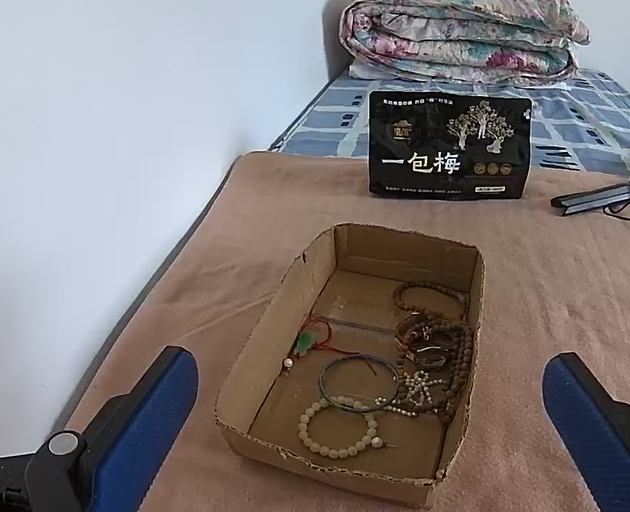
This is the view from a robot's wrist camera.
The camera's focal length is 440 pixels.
Query: Checking: how far is the pink blanket at <577, 323> from my camera right now?
A. 0.185 m B. 0.267 m C. 0.386 m
Result: C.
Query: From where the camera is, is the open cardboard box at <259, 344> the more distant one compared to the point at <328, 271>?
A. No B. Yes
Result: A.
Query: Which sits further from the lens, the folded floral quilt at <464, 30> or the black snack bag at <450, 146>?
A. the folded floral quilt B. the black snack bag
Result: A.
Query: What's the length of the vector from the green charm at <310, 341> to the open cardboard box at <259, 344>?
A. 0.560 m B. 0.067 m C. 0.275 m D. 0.135 m
Result: B.
Query: Determine whether the green charm at <310, 341> is positioned farther from the camera than the point at <248, 95>.
A. No B. Yes
Result: A.
